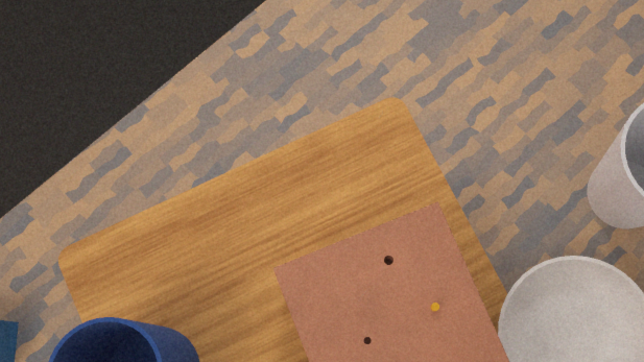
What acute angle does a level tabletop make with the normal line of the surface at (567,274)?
41°
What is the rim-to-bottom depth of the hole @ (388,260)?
1.3 cm
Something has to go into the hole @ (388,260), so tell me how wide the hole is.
0.7 cm
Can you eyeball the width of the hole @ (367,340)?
0.5 cm
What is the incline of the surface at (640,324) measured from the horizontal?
58°
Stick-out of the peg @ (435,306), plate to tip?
0.7 cm
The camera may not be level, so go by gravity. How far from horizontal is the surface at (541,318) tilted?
0°
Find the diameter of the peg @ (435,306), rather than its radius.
0.6 cm
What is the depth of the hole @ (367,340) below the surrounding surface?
0.8 cm
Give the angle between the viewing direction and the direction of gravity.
17°
